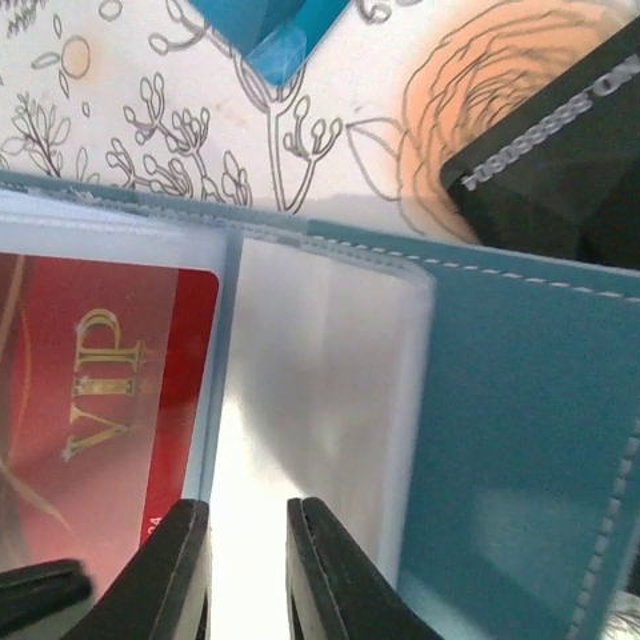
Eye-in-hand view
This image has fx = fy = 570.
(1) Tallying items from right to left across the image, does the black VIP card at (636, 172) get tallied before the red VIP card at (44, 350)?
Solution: yes
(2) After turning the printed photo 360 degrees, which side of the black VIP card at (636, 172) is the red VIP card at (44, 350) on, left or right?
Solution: left
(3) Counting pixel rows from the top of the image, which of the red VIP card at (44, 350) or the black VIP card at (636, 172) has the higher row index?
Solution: the red VIP card
